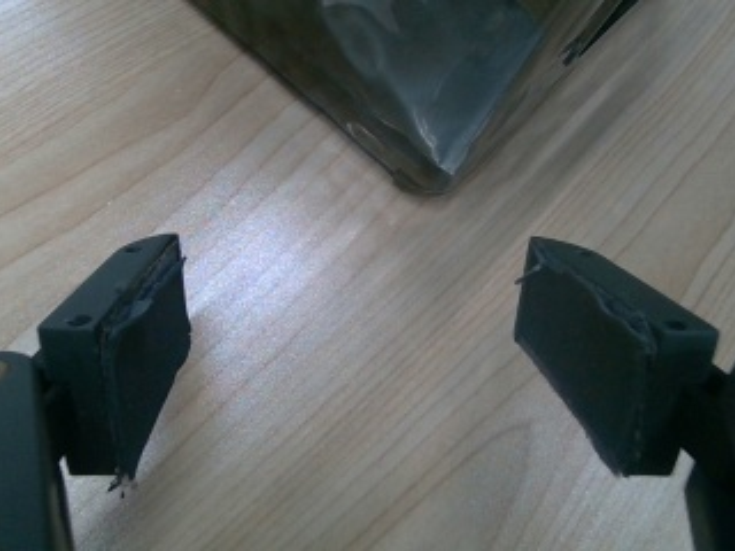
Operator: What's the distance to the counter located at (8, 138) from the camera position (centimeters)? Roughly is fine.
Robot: 12 centimeters.
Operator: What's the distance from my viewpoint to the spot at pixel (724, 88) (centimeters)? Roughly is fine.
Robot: 18 centimeters.
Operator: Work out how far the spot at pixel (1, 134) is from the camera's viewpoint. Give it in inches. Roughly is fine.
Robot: 5 inches.
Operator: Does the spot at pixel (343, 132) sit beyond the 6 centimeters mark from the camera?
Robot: Yes.
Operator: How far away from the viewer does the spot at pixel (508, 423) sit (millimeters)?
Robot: 126 millimeters.
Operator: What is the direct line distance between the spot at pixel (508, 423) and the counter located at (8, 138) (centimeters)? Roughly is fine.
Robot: 15 centimeters.
